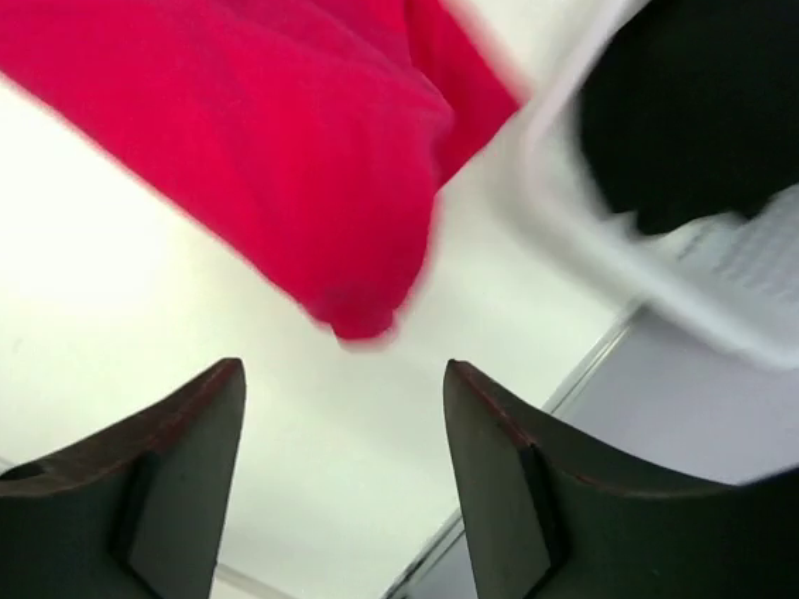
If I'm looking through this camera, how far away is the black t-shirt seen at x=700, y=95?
Its depth is about 13.9in.
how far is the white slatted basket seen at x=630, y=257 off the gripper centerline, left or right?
About 8.7in right.
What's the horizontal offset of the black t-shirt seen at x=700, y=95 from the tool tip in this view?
From here, 9.0in right.
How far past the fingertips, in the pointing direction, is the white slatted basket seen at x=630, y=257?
Roughly 8.6in ahead of the tips.
